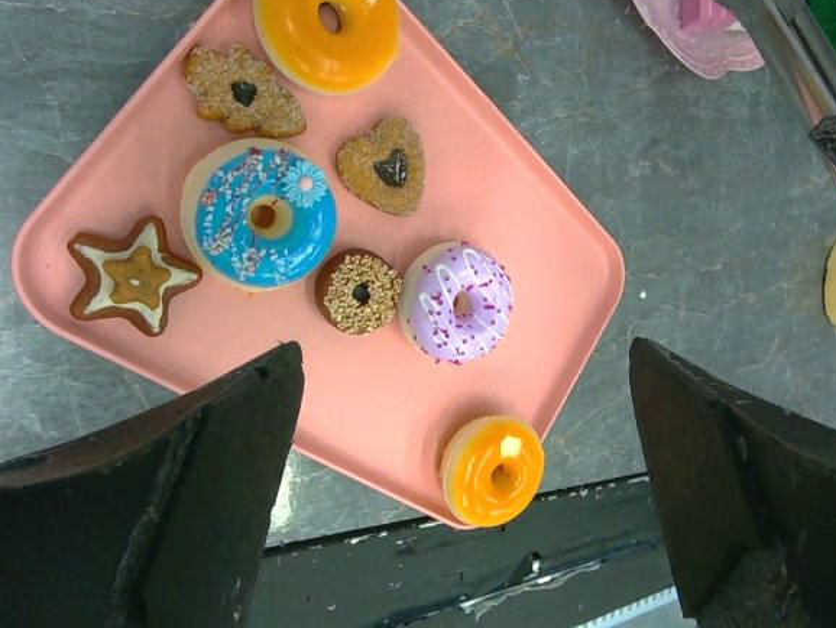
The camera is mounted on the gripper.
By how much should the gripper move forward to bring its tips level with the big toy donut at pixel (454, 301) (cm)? 12.0 centimeters.
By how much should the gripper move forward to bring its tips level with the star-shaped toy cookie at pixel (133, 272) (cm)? 7.6 centimeters.
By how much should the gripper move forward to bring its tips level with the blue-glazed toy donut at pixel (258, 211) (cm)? 11.5 centimeters.
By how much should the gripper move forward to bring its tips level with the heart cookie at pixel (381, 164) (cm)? 15.8 centimeters.
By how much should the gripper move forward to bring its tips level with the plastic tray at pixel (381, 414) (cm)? 7.3 centimeters.
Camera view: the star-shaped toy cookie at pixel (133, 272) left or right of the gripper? Left.
